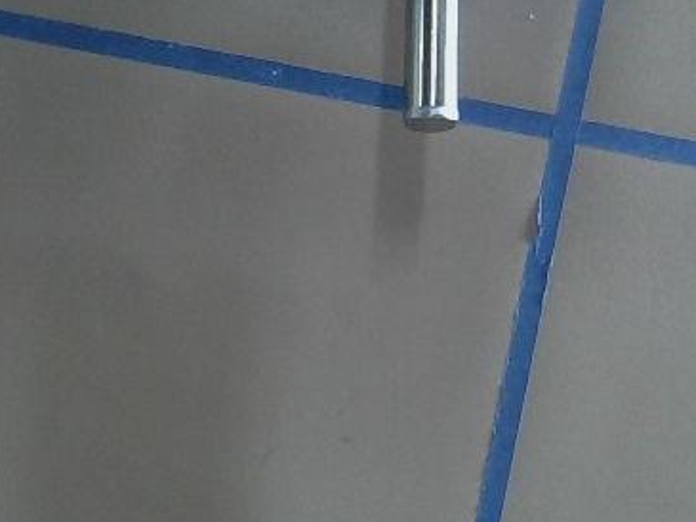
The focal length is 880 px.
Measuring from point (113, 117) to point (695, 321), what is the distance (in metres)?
0.247

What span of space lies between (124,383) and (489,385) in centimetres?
14.6

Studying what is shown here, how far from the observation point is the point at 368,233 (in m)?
0.354

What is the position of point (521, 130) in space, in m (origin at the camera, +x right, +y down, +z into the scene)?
(0.069, -0.052, 0.356)

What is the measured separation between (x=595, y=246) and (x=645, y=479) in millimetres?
96

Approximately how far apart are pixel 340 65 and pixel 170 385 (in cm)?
14.5

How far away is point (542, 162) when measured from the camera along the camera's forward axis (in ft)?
1.169

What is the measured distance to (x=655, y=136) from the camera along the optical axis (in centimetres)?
35.8

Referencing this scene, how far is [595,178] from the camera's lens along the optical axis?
35.7 cm

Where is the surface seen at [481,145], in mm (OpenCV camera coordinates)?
(53, -46, 356)

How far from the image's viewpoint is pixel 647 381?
35.6 centimetres

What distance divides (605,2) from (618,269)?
0.107 metres

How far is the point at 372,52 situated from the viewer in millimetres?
356

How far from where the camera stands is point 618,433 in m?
0.355

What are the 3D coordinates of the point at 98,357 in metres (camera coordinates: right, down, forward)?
(-0.100, 0.039, 0.350)

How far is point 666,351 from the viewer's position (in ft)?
1.169

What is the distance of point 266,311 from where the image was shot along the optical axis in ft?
1.157

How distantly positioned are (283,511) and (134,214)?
13.4 cm
